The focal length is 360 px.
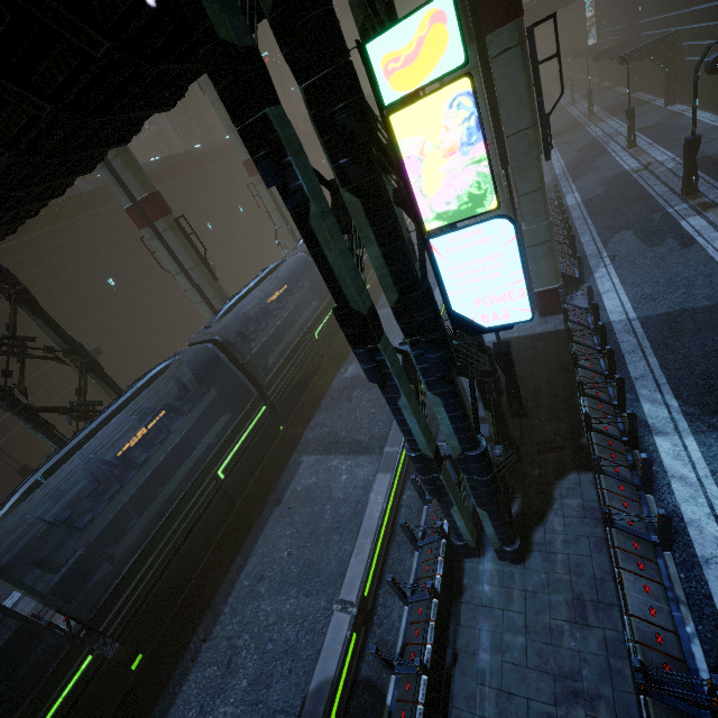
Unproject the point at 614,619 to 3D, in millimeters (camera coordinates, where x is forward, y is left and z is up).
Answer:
(6352, -4516, -4615)

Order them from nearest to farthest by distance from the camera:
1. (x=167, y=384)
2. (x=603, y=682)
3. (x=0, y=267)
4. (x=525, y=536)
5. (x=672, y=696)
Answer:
(x=672, y=696) < (x=603, y=682) < (x=525, y=536) < (x=0, y=267) < (x=167, y=384)

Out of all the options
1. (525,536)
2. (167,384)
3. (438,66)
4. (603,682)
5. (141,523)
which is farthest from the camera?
(167,384)

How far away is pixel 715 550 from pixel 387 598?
22.3 ft

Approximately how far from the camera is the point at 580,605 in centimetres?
670

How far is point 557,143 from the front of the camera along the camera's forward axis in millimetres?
34719

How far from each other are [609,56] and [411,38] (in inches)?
1998

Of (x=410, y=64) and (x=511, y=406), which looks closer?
(x=410, y=64)

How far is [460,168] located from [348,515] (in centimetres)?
1091

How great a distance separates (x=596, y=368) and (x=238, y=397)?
12.6 metres

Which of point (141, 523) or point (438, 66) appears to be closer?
point (438, 66)

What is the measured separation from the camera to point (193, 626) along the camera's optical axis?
10.9 m

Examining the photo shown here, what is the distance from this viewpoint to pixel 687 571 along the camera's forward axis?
21.2 ft

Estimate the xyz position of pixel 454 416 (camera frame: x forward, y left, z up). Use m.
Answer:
(5.52, -1.47, -0.89)

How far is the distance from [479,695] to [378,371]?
6057mm

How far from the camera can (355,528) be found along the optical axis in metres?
11.3

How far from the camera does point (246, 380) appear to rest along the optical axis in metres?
13.9

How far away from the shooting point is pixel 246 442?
13430 millimetres

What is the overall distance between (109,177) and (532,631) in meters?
22.3

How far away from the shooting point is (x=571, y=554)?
7395 millimetres

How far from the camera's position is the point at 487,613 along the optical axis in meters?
7.20

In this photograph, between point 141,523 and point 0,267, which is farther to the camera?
point 0,267

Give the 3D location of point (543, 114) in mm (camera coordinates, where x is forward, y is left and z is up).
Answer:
(10531, -5414, 7158)
